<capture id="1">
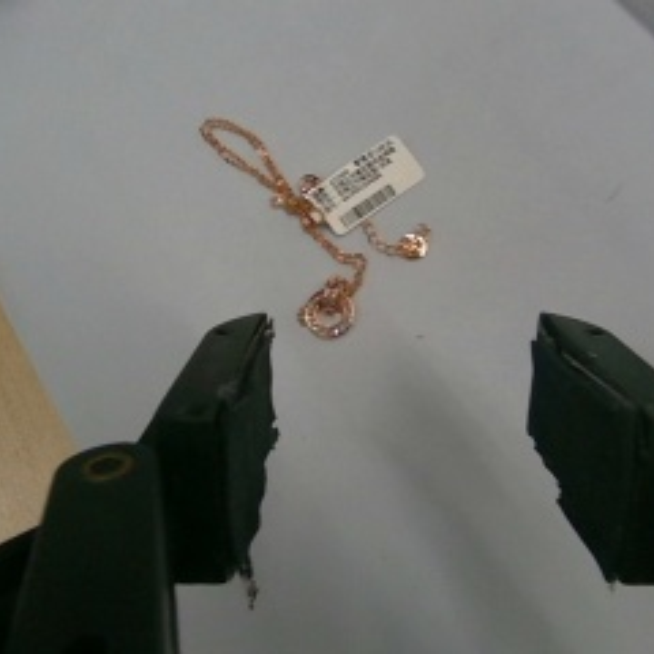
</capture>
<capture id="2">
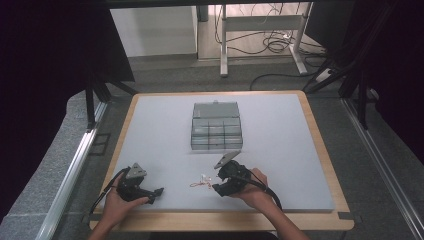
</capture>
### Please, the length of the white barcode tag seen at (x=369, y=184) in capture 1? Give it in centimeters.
Best guess, 3.0 cm.

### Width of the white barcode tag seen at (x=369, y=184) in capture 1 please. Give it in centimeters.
I'd put it at 1.5 cm.

